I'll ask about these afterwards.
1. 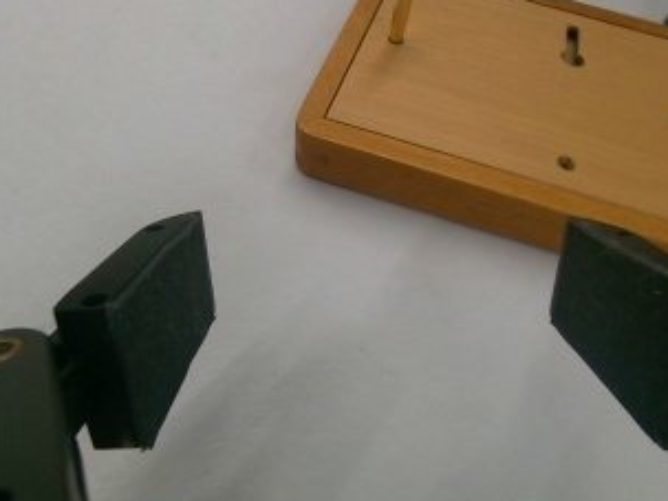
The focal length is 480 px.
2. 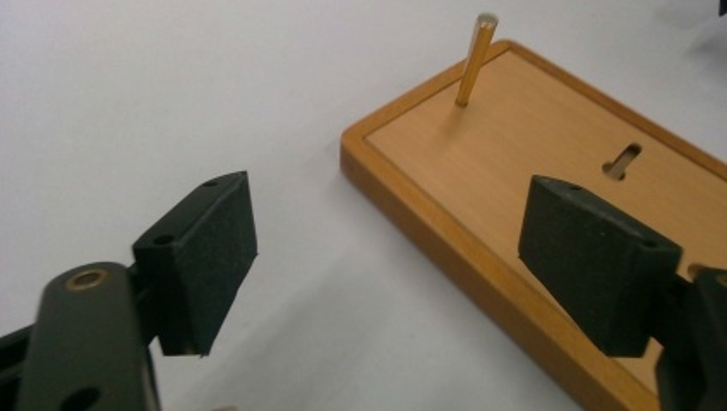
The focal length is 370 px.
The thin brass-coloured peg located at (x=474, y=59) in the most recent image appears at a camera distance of 158 millimeters.
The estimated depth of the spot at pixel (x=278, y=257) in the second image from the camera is 145 millimeters.
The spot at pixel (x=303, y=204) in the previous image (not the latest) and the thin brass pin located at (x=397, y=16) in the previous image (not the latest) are 76 millimeters apart.
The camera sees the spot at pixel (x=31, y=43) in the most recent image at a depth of 206 millimeters.
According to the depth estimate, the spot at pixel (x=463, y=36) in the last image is 235 millimeters from the camera.
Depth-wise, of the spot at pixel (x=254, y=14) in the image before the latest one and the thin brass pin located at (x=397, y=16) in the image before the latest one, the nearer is the thin brass pin located at (x=397, y=16) in the image before the latest one.
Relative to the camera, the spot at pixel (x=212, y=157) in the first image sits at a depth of 166 millimeters.
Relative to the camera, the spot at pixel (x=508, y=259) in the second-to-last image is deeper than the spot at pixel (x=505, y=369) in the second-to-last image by 21 millimeters.
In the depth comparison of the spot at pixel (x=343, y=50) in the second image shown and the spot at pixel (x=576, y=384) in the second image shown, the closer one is the spot at pixel (x=576, y=384) in the second image shown.
